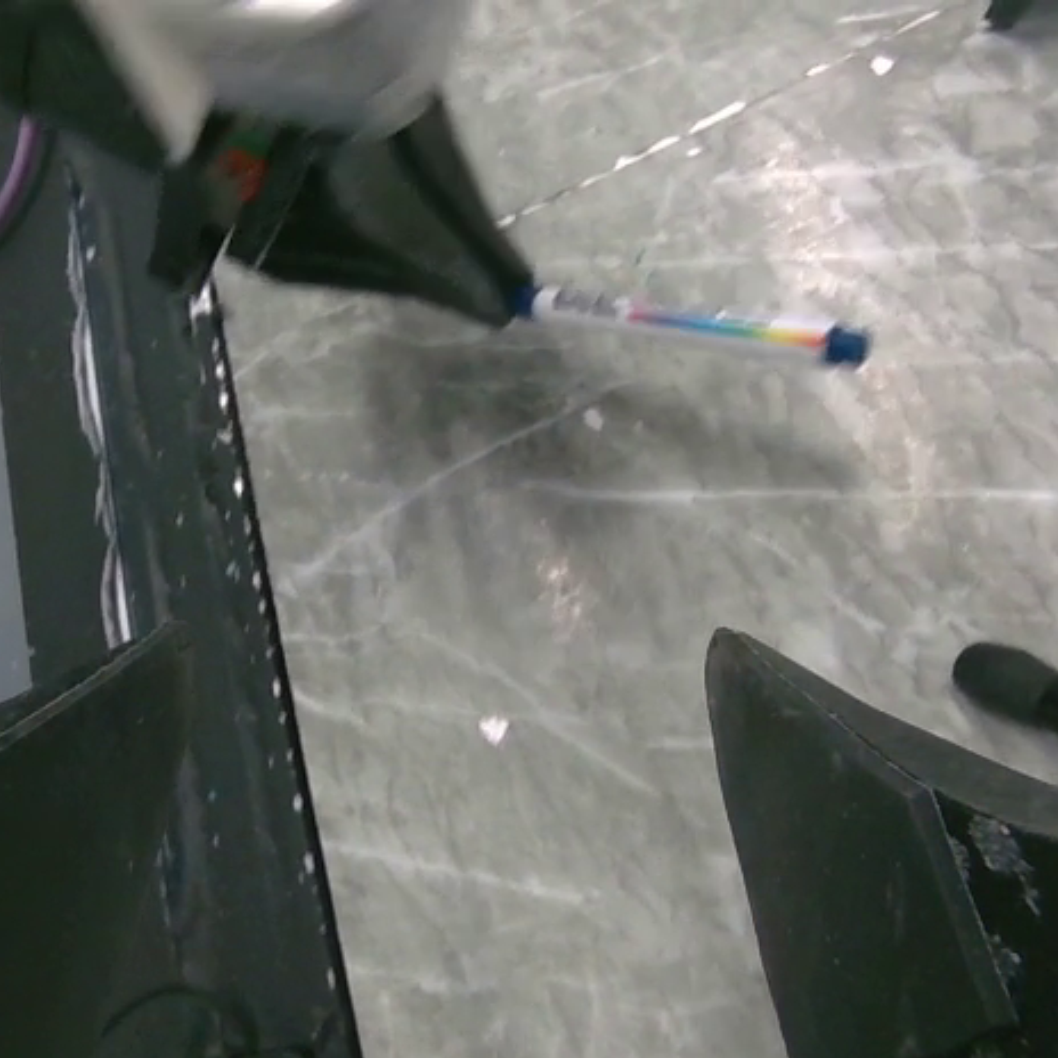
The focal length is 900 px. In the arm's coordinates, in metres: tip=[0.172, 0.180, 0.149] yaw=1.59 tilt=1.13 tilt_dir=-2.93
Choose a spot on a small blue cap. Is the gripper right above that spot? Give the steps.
Small blue cap: pixel (849, 347)
Where the gripper would land: (641, 695)
Gap right in the picture ≈ 0.066 m
Gap up in the picture ≈ 0.077 m
Picture right, in the arm's axes = (cos(yaw), sin(yaw)) = (cos(1.59), sin(1.59)) = (-0.019, 1.000)
Picture up, in the arm's axes = (-sin(yaw), cos(yaw)) = (-1.000, -0.019)
Move = gap right · picture right + gap up · picture up = 0.066 · (-0.019, 1.000) + 0.077 · (-1.000, -0.019) = (-0.078, 0.065) m
Target = tip + move = (0.172, 0.180) + (-0.078, 0.065) = (0.094, 0.245) m
Length of the move = √((-0.078)² + 0.065²) = 0.102 m
Lined up (within 0.02 m)? 0.102 ≥ 0.02, so no
